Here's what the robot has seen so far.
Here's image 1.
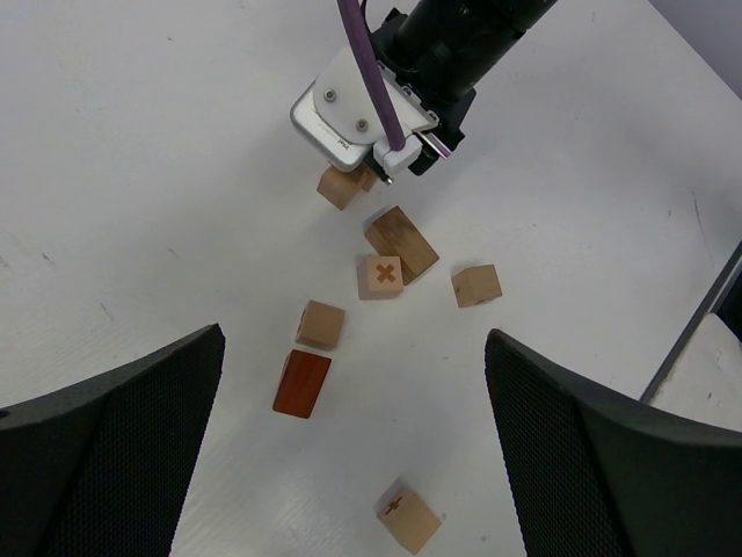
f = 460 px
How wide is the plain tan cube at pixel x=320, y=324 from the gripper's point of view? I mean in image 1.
Approximately 3.2 cm.

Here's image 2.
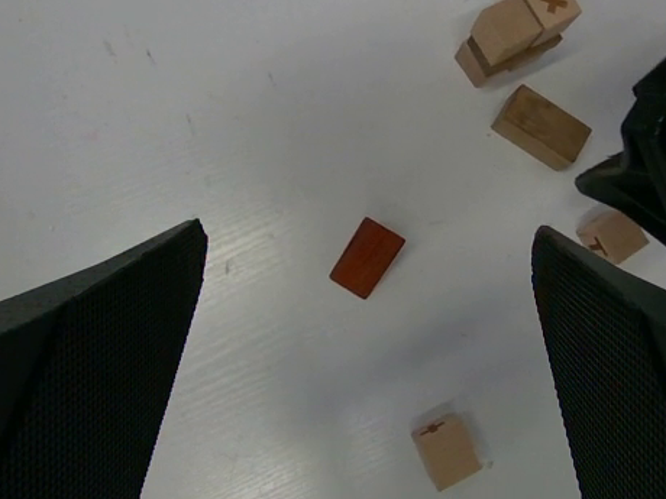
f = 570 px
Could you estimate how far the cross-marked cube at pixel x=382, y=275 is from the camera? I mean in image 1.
Approximately 37.0 cm.

